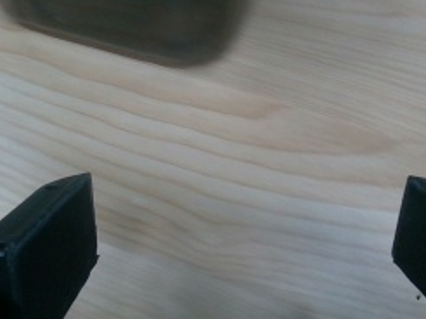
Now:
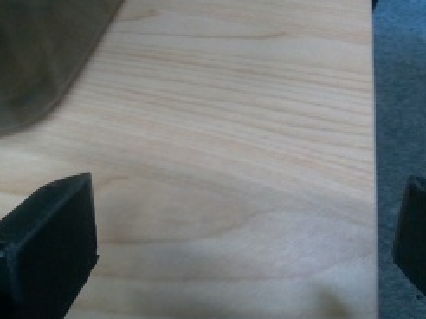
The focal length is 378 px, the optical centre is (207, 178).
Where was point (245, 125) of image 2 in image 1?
[376, 79]
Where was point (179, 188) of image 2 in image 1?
[330, 118]
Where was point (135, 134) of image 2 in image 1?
[290, 76]
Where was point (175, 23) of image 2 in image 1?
out of view
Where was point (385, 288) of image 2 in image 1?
hidden
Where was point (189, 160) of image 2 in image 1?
[335, 99]
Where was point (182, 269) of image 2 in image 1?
[340, 173]
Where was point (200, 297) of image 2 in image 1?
[355, 193]
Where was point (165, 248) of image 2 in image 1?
[325, 158]
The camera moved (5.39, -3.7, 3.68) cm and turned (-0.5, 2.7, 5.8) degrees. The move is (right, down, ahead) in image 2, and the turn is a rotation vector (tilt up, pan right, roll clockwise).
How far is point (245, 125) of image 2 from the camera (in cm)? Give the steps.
Match in image 1: (376, 79)
Lens distortion: small
With the camera's turn undone = (376, 79) rotated by (0.5, -2.7, -5.8) degrees = (345, 62)
Disparity in x = 345 - 245 = 100 px
Pixels from centre = 345 - 207 = 138 px
Depth = (focal length × move right - pixels from centre × move ahead) / disparity = (378 × 5.39 - 138 × 3.68) / 100 = (2037.42 - 507.84) / 100 = 1529.58 / 100 = 15.3 cm
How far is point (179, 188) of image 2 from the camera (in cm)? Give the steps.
Match in image 1: (330, 118)
Lens distortion: small
With the camera's turn undone = (330, 118) rotated by (0.5, -2.7, -5.8) degrees = (304, 104)
Disparity in x = 304 - 179 = 125 px
Pixels from centre = 304 - 207 = 97 px
Depth = (focal length × move right - pixels from centre × move ahead) / disparity = (378 × 5.39 - 97 × 3.68) / 125 = (2037.42 - 356.96) / 125 = 1680.46 / 125 = 13.4 cm
